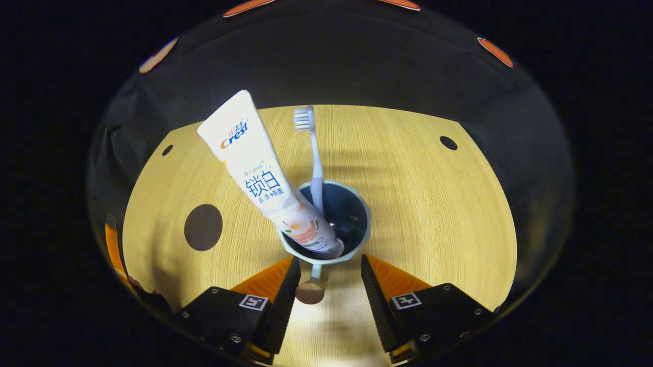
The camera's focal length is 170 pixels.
Q: The spot at pixel (334,109) and the spot at pixel (383,229): which one is nearer to the camera?
A: spot at pixel (383,229)
Q: Can you tell if the spot at pixel (456,141) is closer to the camera than the spot at pixel (380,219)?
A: No.
Q: How far away from the viewer does the spot at pixel (390,193) sit (m)? No need to be exact. Digits only.
A: 0.24
Q: Camera-to-spot at pixel (398,233) range (m)? No need to be exact. Digits only.
A: 0.21
Q: Give the depth of the spot at pixel (399,230) relative to the camera. Report lengths in m. No need to be exact. Digits only.
A: 0.21
Q: How far is it from the spot at pixel (390,193) over to the spot at pixel (380,219) (m)? No need to be exact. Digits only.
A: 0.05
